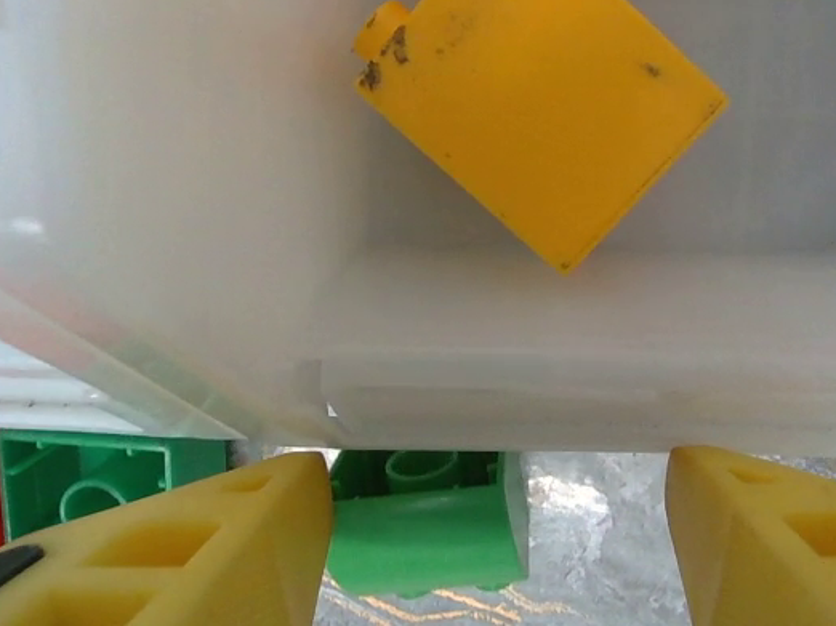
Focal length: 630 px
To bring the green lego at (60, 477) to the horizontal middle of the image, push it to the right.
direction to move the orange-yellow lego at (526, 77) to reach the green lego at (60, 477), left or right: left
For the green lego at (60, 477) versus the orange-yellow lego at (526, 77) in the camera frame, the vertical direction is down.
